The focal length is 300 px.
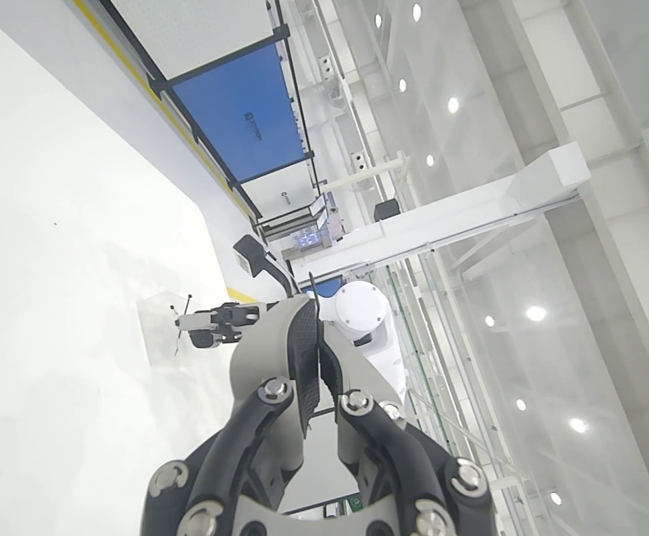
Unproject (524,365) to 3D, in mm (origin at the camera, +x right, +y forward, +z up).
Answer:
(2410, 3577, -1206)

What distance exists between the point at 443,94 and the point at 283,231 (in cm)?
254.6

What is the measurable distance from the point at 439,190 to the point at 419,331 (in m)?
2.174

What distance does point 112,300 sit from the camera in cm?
34.6

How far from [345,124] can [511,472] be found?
5.520 metres

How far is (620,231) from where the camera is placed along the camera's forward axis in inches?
96.16

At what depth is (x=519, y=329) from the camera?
358.9cm

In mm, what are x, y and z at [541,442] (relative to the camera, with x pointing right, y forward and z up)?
(2633, 3460, -2136)

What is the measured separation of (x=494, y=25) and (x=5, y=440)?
431.6 centimetres

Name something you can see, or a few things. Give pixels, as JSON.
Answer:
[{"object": "clear block", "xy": [157, 324]}, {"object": "thin black zip tie", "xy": [313, 283]}]

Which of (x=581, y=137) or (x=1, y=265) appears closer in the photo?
(x=1, y=265)

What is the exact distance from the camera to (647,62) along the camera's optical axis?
2486mm

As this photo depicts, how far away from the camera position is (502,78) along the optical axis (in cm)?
328.6

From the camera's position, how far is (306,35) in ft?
14.880

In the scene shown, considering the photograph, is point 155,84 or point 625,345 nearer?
point 155,84

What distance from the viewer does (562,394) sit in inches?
122.68

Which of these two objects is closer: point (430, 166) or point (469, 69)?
point (469, 69)

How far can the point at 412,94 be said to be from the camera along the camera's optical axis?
4.518 m
